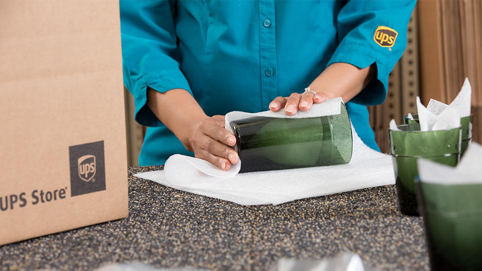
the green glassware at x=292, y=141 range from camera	98 cm.
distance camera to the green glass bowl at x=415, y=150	81 cm.
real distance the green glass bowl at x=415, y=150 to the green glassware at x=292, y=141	21 cm.
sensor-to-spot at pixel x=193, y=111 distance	123 cm.
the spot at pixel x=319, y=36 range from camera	131 cm.
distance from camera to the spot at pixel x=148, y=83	126 cm.
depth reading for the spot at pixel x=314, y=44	131 cm.
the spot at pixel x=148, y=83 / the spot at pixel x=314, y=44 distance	31 cm.
